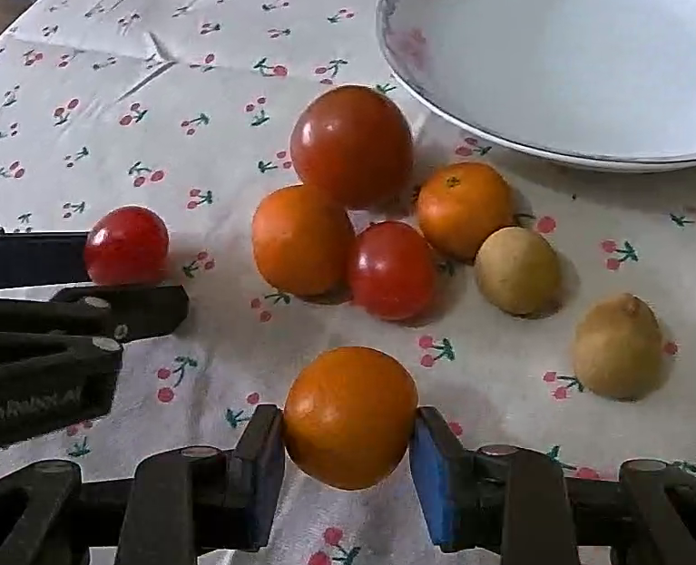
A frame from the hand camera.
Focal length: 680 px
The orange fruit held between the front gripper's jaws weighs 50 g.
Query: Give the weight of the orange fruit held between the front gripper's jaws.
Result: 50 g
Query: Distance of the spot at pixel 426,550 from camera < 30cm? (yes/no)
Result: yes
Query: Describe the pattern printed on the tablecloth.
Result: Small red cherries with green leaves
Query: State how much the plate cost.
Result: The photo doesn't show what the plate cost.
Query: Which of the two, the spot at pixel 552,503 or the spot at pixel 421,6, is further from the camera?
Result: the spot at pixel 421,6
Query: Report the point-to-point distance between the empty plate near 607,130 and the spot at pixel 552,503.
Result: 18cm
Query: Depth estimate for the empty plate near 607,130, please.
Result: 23cm
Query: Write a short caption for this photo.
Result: Robot grippers picking up small produce
